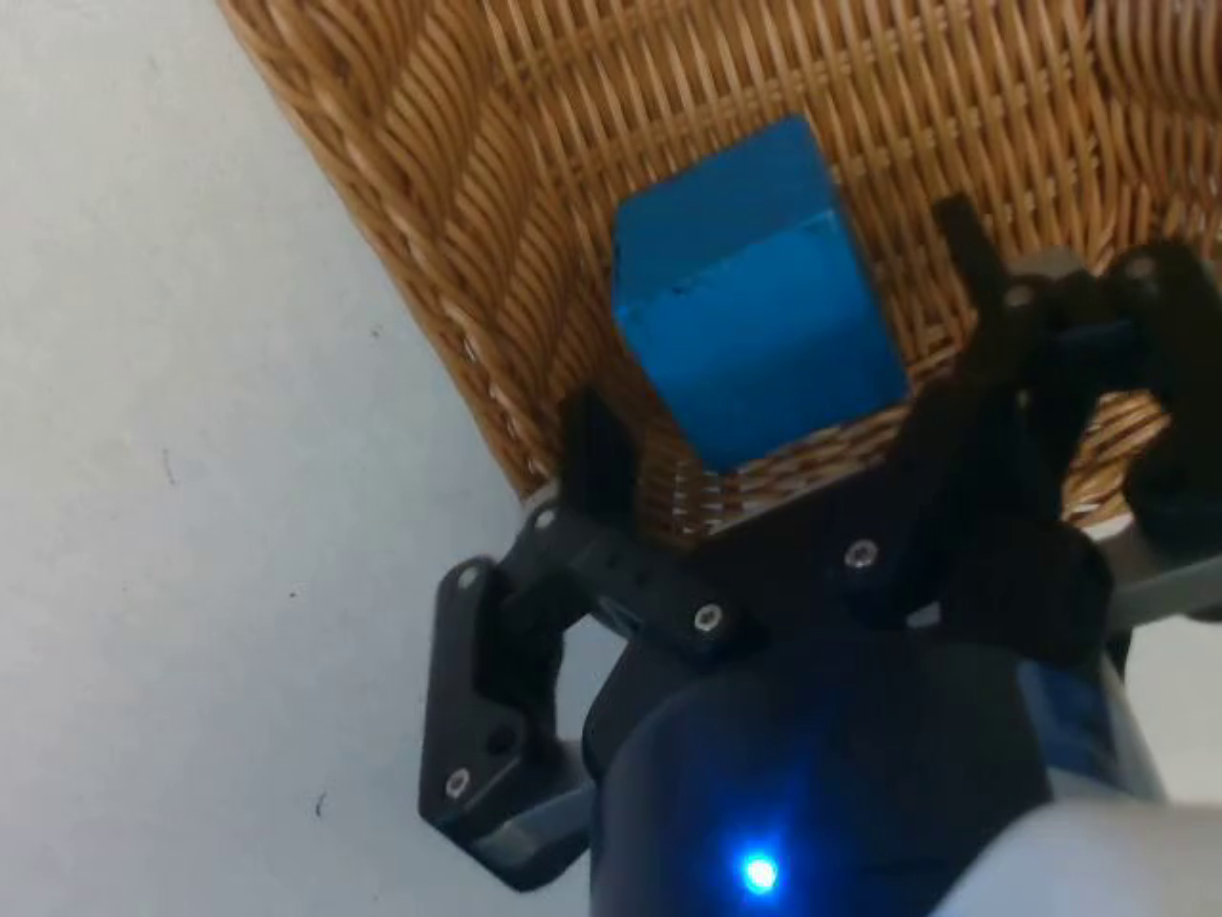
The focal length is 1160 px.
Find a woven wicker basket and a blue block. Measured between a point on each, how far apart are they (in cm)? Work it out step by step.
Woven wicker basket: pixel (482, 132), depth ≈ 25.7 cm
Blue block: pixel (749, 316), depth ≈ 24.0 cm
Offset in the image plane ≈ 7.1 cm
Depth offset = 25.7 − 24.0 = 1.7 cm
Total distance = √(offset in the image plane² + depth offset²) = √(7.1² + 1.7²) = 7.3 cm
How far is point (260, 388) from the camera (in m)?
0.334
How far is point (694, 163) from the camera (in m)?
0.276
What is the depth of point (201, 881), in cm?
49.7
